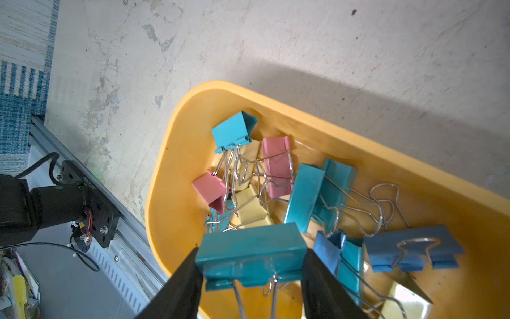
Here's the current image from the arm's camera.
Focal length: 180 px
Relative to the camera, the teal binder clip at (251,246) sits at a depth of 8.2 cm.
On the wrist cam picture, the teal binder clip at (251,246) is away from where the fingers aim, vertically, by 1.7 cm up.
